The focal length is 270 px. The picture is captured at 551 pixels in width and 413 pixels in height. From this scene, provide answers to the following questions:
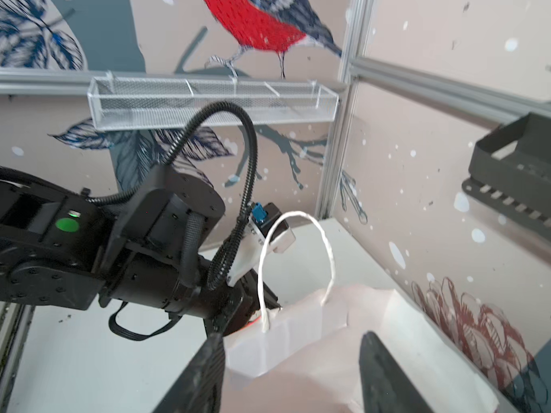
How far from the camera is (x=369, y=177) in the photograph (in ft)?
2.271

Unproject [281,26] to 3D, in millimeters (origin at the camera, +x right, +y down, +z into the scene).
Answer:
(14, -358, 555)

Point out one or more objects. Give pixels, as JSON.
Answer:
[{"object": "white cord handle", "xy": [296, 254]}]

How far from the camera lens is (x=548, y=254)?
384 millimetres

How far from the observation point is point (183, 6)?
47.8cm

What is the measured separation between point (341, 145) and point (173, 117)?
0.451 meters

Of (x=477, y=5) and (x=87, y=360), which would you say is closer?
(x=477, y=5)

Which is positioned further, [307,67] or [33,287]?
[307,67]

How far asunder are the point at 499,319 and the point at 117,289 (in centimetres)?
58.3

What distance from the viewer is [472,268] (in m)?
0.490

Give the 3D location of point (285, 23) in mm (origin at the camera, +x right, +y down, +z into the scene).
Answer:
(23, -364, 555)

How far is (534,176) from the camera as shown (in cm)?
24.9

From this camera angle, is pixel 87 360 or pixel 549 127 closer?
pixel 549 127

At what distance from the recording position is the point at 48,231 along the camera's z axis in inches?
8.57

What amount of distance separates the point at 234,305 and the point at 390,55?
0.565 metres

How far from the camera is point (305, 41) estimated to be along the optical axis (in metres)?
0.590

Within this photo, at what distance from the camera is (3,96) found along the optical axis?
455 mm

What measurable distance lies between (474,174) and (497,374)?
39.2 centimetres
